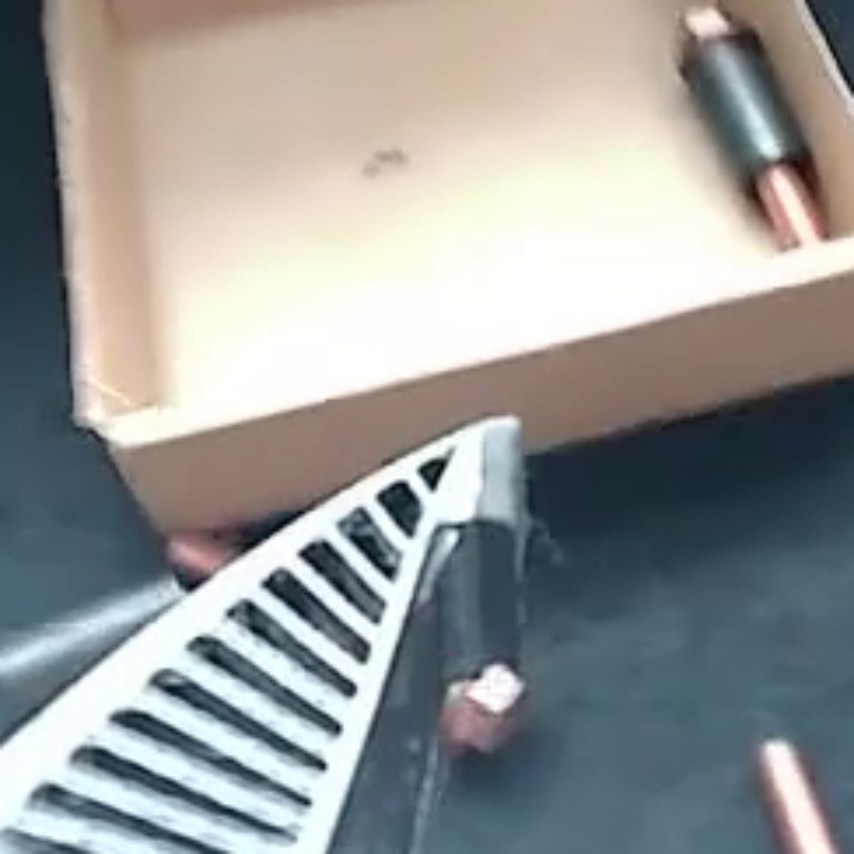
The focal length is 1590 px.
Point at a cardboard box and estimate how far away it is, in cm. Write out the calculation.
Location: (400, 187)
Endpoints: (64, 214), (844, 84)
Size in pixels = sqrt((844 - 64)^2 + (214 - 84)^2) = 791 px
Physical size: about 16.2 cm
Depth = focal length * physical size / size in pixels = 1590 * 16.2 / 791 = 32.6 cm
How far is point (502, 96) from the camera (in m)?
0.374
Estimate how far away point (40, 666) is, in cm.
27.8
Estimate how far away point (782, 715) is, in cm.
27.8
